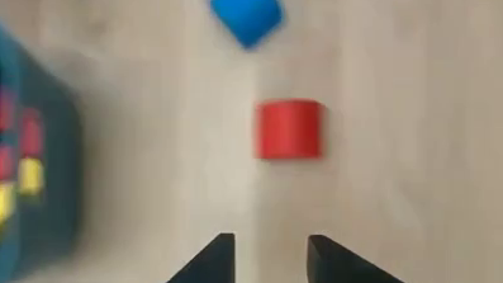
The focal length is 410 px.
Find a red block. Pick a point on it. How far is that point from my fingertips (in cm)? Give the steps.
Where the fingertips would meet: pixel (271, 260), depth ≈ 11.0 cm
Red block: pixel (288, 118), depth ≈ 21.7 cm
Ahead = object depth − fingertip depth = 21.7 − 11.0 = 10.7 cm
Right of the fingertips ≈ 1.9 cm
Down from the fingertips ≈ -5.6 cm
Straight-line distance = √(ahead² + right² + down²) = √(10.7² + 1.9² + (-5.6)²) = 12.2 cm
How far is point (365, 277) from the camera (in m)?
0.08
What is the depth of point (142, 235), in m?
0.24
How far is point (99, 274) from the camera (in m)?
0.25
